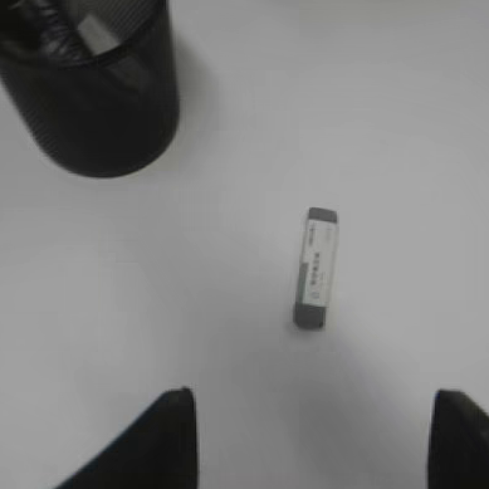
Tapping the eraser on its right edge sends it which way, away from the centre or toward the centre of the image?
Toward the centre
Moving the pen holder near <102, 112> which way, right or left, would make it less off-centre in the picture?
Right
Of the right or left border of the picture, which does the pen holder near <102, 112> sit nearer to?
Left
